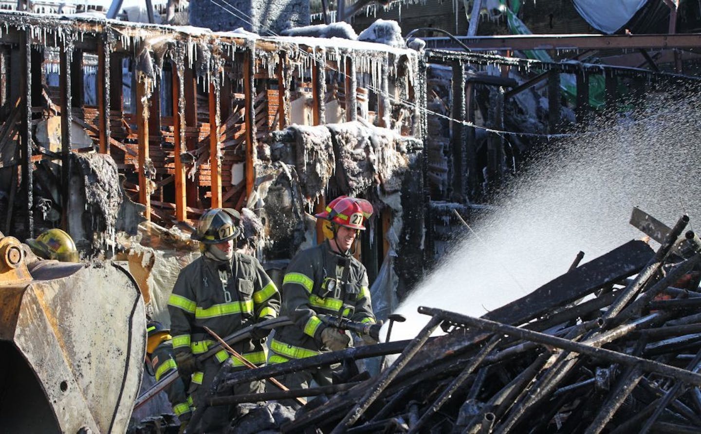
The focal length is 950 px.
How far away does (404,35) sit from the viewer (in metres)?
31.0

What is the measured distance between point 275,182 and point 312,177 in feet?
2.01

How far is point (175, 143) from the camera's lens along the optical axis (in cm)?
1292

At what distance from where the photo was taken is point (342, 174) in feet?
46.1

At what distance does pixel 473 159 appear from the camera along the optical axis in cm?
1780

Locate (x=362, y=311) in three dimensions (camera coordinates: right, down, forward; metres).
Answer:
(0.10, 0.73, 7.36)

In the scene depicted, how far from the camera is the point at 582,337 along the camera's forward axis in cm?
528

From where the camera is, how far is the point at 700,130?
1825 centimetres

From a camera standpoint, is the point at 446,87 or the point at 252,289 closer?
the point at 252,289

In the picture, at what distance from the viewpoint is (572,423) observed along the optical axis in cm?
507

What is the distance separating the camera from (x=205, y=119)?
1548 centimetres

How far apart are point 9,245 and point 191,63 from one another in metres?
8.74

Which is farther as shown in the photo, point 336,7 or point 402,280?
point 336,7

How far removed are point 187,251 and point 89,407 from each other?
8.33m

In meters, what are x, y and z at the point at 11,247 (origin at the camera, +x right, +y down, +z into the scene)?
(-1.48, 0.13, 4.12)

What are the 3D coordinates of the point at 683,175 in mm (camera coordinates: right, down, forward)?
(6128, -758, 17406)

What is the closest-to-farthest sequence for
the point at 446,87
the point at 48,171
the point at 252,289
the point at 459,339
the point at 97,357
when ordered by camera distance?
the point at 97,357, the point at 459,339, the point at 252,289, the point at 48,171, the point at 446,87

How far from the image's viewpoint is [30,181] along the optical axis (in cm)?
1121

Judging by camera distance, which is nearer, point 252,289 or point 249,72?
point 252,289

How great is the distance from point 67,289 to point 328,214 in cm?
326

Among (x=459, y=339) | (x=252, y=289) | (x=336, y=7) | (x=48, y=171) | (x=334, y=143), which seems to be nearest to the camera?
(x=459, y=339)

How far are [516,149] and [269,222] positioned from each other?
8259 mm

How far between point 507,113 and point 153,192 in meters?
10.5
